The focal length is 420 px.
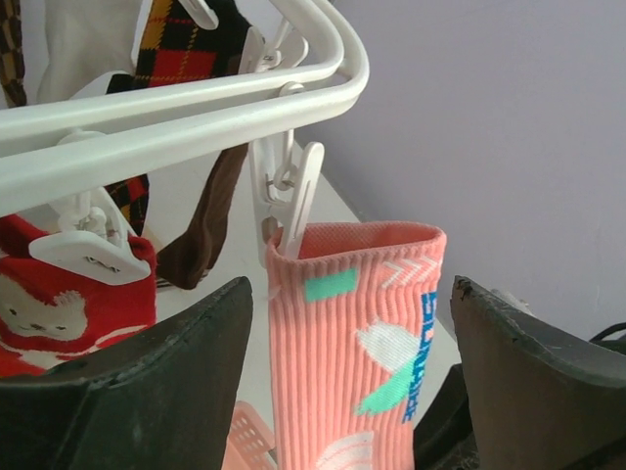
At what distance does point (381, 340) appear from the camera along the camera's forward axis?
0.191 meters

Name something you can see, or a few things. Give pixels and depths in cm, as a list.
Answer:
- red sock (46, 304): 14.9 cm
- dark brown sock (198, 235): 29.4 cm
- white clip (286, 191): 16.1 cm

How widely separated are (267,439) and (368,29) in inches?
24.06

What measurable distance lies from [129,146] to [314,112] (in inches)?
2.42

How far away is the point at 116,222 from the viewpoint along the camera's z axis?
129 millimetres

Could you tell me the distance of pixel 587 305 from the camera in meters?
0.618

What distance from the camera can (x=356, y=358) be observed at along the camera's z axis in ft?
0.638

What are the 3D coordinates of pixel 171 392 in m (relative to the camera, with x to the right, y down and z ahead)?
(-0.028, 0.031, 0.086)

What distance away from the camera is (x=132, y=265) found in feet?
0.456

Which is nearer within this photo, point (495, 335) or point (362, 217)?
point (495, 335)

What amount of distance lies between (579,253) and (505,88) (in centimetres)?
27.0

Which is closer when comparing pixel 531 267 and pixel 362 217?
pixel 531 267

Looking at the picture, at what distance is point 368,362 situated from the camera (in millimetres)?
196

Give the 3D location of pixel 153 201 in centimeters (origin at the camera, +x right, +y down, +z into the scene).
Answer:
(-22.5, -4.8, 62.1)

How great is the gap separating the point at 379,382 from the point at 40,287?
14.5cm

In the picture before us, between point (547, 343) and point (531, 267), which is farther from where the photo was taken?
point (531, 267)

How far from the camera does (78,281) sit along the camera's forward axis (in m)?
0.140

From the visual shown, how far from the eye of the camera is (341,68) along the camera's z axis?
0.164 metres
